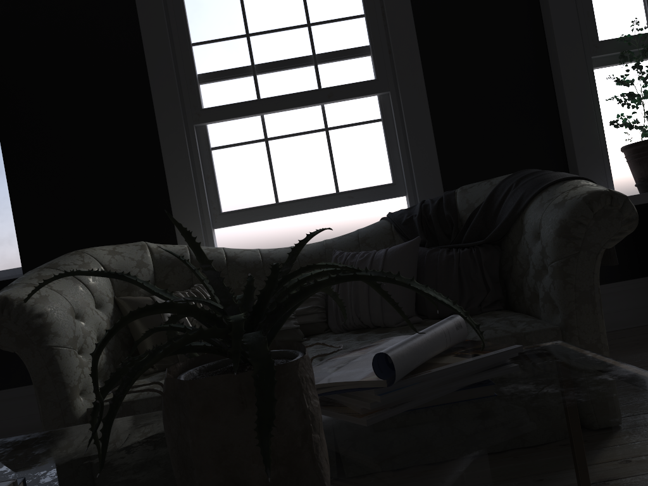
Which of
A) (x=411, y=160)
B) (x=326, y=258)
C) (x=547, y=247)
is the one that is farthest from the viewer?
(x=411, y=160)

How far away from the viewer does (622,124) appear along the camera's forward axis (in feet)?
12.2

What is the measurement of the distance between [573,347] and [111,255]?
245cm

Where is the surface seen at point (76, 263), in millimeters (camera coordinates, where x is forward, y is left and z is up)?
(2821, 1246, -47)

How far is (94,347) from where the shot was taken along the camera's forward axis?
256 centimetres

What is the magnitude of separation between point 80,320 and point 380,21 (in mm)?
2743

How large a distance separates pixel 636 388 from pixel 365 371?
0.45 meters

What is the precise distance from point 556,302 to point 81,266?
7.36 ft

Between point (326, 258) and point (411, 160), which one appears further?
point (411, 160)

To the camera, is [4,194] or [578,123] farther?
[4,194]

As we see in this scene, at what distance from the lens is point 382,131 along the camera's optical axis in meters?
3.93

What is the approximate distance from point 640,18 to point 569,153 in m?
1.05

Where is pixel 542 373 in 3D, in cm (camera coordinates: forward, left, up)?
(111, -43, -24)

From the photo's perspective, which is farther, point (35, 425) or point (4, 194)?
point (4, 194)

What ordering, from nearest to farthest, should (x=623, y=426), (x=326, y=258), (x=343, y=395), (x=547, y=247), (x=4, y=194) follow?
(x=623, y=426), (x=343, y=395), (x=547, y=247), (x=326, y=258), (x=4, y=194)

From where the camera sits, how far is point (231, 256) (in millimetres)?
3322

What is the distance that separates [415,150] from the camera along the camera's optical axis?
382 cm

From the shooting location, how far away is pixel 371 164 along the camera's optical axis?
3.92 metres

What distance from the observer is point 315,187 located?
392 centimetres

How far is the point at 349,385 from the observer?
92cm

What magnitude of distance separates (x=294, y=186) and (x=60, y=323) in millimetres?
1952

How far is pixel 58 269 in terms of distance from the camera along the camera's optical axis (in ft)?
8.91

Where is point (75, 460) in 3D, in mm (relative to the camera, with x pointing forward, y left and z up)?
(1074, 475, -395)
